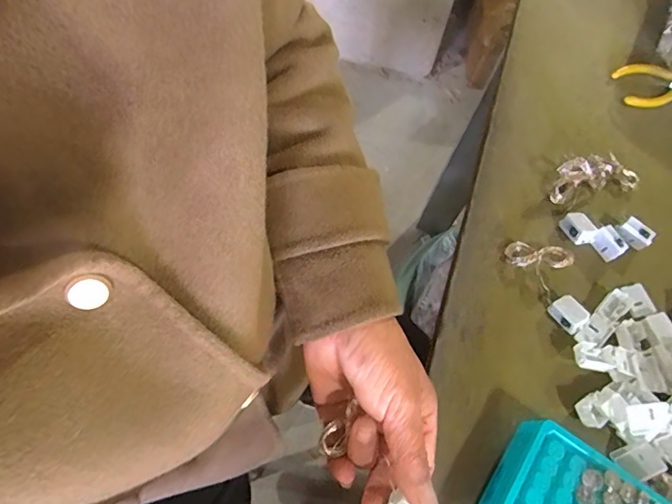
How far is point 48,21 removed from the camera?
146 mm

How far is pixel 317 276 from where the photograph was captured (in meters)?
0.269

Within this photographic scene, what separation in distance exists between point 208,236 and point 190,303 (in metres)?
0.032

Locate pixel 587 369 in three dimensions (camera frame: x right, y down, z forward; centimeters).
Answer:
(18.7, 8.7, 33.3)

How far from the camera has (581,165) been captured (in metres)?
0.383

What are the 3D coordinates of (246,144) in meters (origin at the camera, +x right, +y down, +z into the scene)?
(-0.037, -0.044, 0.185)

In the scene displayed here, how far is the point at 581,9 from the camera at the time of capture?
491mm

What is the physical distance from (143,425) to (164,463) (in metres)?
0.026

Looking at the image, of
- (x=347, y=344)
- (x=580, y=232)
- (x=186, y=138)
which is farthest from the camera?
(x=580, y=232)

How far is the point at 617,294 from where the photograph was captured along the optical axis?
1.183ft

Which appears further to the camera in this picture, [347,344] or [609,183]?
[609,183]

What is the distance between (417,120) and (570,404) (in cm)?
105.4

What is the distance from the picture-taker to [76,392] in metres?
0.168

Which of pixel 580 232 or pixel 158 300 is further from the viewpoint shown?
pixel 580 232

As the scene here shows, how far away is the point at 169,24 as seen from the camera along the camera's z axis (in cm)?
16.4

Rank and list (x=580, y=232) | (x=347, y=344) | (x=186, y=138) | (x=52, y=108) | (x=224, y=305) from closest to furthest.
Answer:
(x=52, y=108), (x=186, y=138), (x=224, y=305), (x=347, y=344), (x=580, y=232)

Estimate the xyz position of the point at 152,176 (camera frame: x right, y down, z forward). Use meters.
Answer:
(-0.076, -0.031, 0.184)

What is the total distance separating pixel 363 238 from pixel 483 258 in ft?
0.493

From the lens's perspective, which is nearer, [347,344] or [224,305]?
[224,305]

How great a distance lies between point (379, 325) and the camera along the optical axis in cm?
26.4

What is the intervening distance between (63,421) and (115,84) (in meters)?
0.126

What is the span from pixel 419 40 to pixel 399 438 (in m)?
1.206

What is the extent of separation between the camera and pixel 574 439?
0.969 feet
